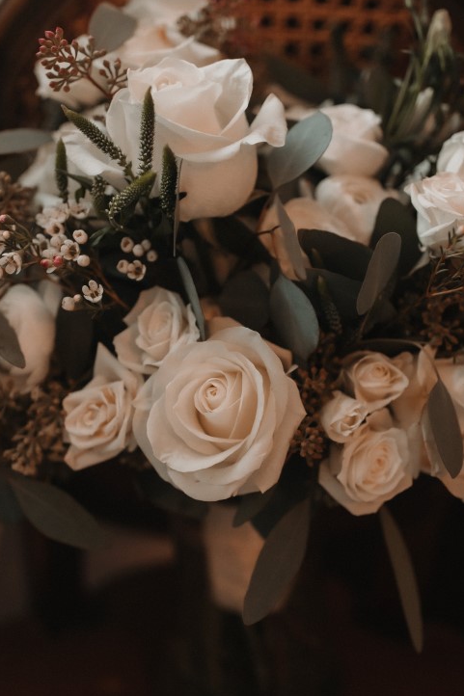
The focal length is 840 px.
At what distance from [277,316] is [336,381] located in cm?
6

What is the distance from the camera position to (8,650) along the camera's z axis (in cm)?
91

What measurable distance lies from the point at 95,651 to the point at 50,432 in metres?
0.47

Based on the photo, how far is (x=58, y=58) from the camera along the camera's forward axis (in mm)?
515

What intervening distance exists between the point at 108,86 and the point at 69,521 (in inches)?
11.6

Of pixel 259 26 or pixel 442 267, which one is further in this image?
pixel 259 26

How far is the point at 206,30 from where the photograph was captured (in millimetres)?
652

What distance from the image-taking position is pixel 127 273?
52 centimetres

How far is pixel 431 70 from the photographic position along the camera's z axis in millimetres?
635

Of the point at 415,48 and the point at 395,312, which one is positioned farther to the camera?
the point at 415,48

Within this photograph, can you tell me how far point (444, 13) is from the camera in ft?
2.08

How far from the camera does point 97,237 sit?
52cm

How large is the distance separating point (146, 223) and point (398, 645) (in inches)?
24.8

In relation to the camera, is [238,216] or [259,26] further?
[259,26]

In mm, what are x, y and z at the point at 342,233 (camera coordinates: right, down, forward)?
(73, -75, 555)

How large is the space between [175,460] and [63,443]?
15 centimetres

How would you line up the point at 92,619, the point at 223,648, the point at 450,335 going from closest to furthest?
the point at 450,335, the point at 223,648, the point at 92,619

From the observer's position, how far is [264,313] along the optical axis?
21.2 inches

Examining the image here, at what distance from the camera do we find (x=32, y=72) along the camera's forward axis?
834 mm

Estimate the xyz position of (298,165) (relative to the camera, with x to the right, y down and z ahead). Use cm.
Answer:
(4, -12, 54)

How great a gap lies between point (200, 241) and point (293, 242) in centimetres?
8

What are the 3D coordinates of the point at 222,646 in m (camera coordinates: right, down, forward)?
(-0.01, 0.28, 0.79)

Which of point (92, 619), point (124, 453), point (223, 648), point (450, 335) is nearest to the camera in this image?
point (450, 335)
